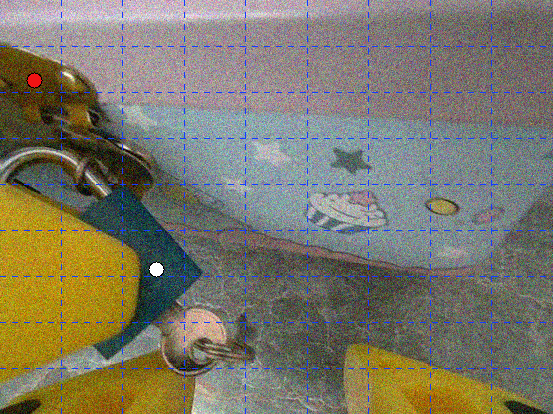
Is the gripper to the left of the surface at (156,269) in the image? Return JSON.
{"result": false}

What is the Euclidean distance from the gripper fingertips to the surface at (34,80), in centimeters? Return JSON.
{"result_cm": 7.8}

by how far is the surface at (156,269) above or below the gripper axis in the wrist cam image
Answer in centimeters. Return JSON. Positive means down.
{"down_cm": -3.3}

